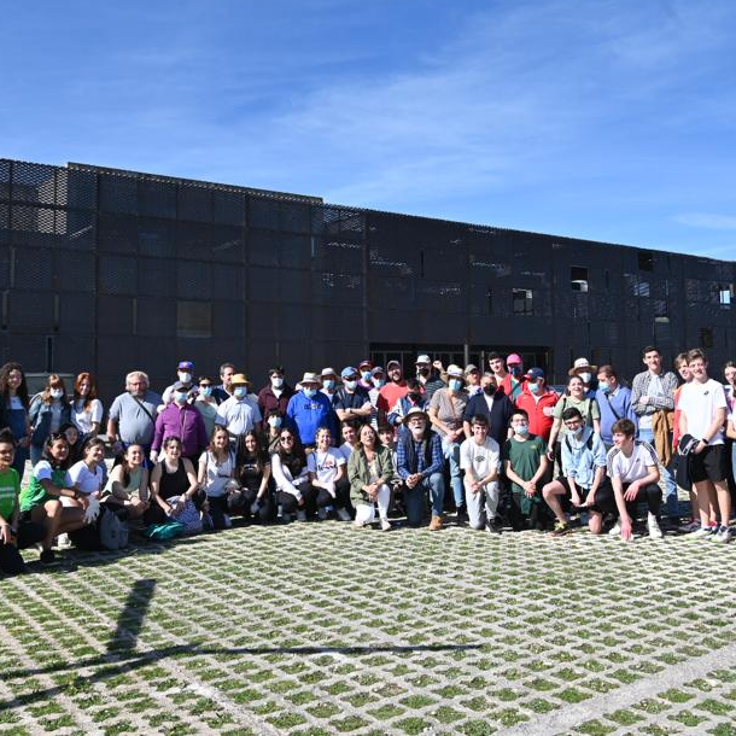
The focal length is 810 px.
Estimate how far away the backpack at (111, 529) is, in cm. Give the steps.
Endpoints: (110, 510), (110, 550)
Physical size ~ 39.7 cm
Apparent size = 550 - 510 = 40 px
Depth = focal length * physical size / apparent size = 810 * 39.7 / 40 = 803.9 cm
